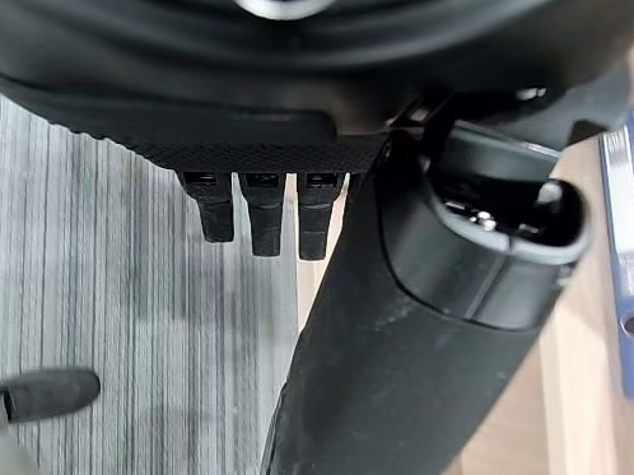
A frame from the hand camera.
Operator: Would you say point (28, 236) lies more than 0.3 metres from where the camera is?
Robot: yes
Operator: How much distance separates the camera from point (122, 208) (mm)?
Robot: 575 millimetres
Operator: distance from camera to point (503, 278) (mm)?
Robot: 61 millimetres
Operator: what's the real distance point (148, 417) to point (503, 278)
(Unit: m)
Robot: 0.638 metres
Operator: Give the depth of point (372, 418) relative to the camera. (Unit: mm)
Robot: 77 millimetres
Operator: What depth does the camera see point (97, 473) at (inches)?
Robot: 20.8 inches
